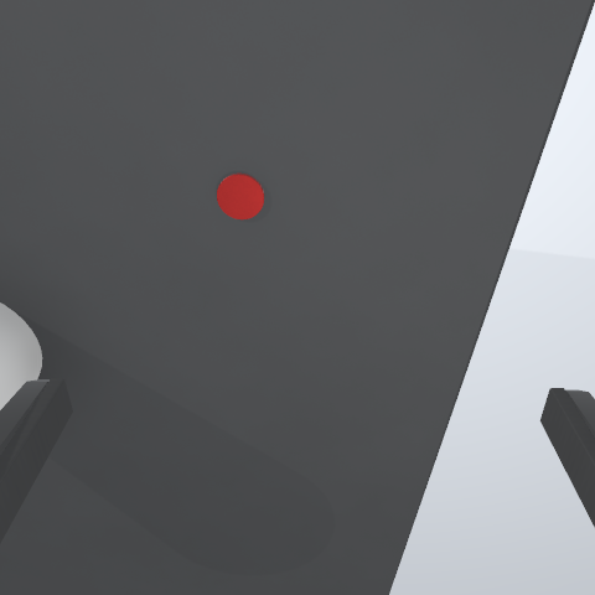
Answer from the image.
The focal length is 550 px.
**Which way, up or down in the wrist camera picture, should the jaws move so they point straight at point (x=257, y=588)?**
Down

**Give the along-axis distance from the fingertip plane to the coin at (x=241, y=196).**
Approx. 137 millimeters

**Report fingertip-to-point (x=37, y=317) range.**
Approx. 203 millimeters

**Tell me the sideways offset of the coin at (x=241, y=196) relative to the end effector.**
Left: 27 millimeters

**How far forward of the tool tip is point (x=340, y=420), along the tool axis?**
Approx. 140 millimeters

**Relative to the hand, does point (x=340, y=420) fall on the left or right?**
Right

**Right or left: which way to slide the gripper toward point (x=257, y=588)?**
Left

